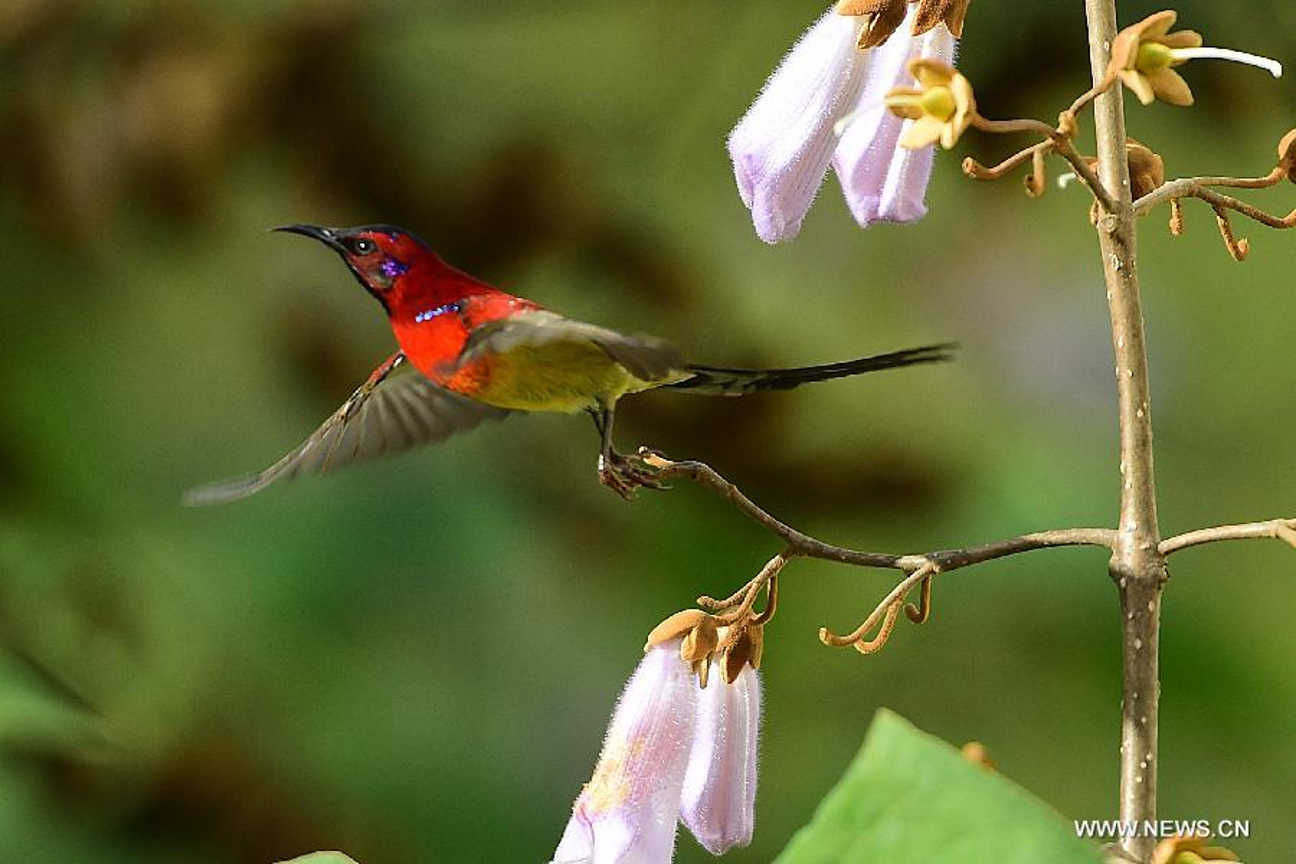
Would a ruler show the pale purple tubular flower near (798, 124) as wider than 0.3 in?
Yes.
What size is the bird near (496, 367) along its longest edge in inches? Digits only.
6.4
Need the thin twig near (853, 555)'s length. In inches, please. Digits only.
3.7
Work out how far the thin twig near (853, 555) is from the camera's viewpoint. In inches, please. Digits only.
20.2
